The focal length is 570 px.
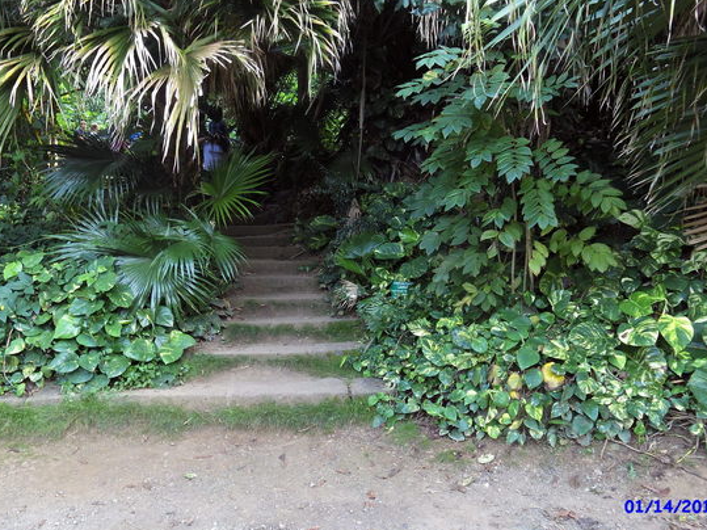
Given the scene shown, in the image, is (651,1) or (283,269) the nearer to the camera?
(651,1)

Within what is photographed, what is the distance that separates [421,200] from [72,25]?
2799mm

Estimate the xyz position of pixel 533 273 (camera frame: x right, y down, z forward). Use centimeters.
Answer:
(120, 6, 397)

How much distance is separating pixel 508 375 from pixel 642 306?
912 millimetres

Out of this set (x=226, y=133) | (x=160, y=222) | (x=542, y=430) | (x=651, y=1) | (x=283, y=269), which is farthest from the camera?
(x=226, y=133)

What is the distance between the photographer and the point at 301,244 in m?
6.50

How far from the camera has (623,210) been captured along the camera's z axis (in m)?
3.72

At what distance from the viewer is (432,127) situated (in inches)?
140

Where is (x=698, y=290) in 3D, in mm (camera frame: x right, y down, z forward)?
(2105, 158, 3731)

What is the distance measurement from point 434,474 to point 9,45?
176 inches

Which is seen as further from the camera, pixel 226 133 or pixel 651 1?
pixel 226 133

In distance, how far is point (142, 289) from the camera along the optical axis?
14.1 feet

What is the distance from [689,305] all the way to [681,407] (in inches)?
24.8

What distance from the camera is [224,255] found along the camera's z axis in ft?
15.5

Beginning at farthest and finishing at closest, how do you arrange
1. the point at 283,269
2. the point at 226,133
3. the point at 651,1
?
the point at 226,133
the point at 283,269
the point at 651,1

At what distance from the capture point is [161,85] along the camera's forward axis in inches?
169

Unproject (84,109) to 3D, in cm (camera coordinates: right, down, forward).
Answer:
(-257, -149, 522)

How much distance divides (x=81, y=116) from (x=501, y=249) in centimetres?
451

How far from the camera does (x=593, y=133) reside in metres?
5.00

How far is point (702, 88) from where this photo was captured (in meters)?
3.13

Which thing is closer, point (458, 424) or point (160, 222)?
point (458, 424)

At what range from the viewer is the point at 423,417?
153 inches

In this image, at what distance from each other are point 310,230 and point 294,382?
251 centimetres
